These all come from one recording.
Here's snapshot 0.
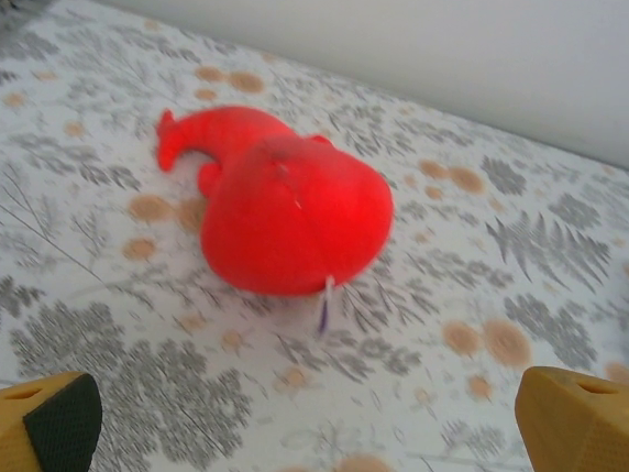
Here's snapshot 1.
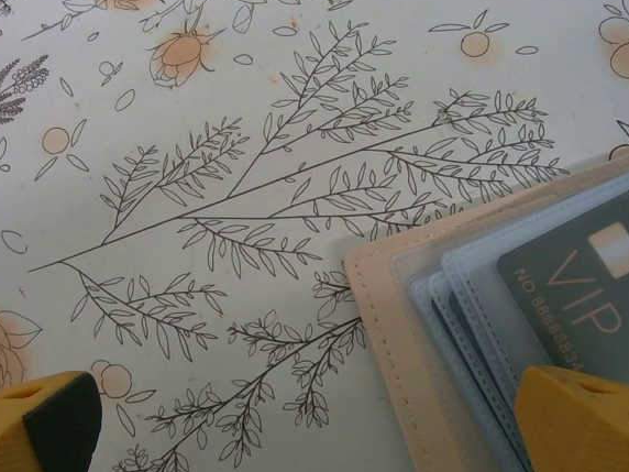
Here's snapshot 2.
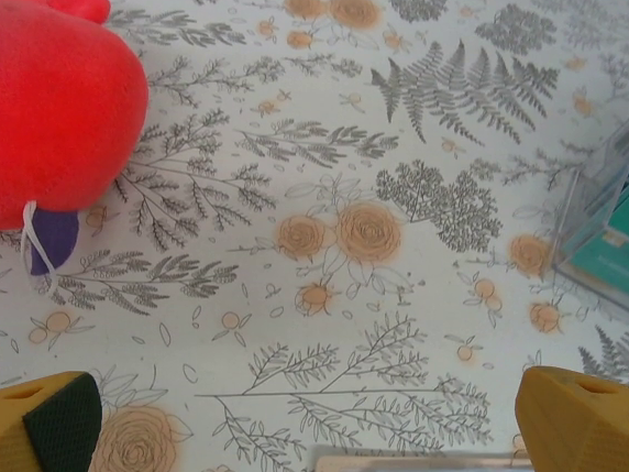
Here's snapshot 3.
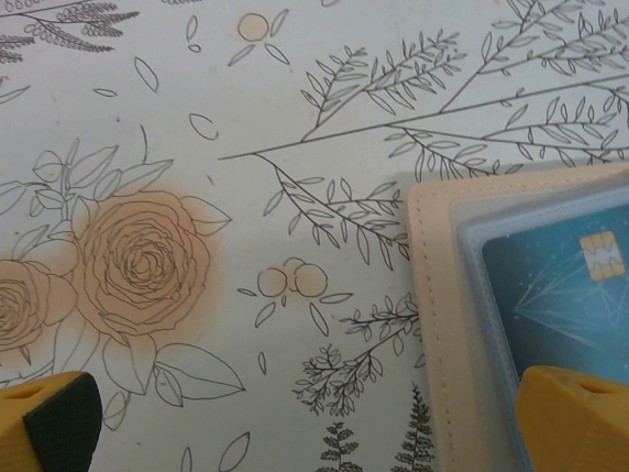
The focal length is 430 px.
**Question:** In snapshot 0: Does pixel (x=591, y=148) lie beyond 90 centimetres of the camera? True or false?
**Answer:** false

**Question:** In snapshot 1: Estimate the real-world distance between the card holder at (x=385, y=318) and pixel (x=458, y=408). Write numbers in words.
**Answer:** three centimetres

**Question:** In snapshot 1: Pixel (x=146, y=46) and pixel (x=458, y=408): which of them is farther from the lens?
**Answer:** pixel (x=146, y=46)

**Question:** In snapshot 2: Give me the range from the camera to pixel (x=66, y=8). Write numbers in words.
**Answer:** twenty-four centimetres

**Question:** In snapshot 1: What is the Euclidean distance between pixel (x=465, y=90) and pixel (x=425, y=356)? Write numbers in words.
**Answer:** eight centimetres

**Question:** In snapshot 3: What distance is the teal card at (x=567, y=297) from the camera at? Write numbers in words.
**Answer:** eleven centimetres

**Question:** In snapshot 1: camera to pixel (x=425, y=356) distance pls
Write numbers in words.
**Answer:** eleven centimetres

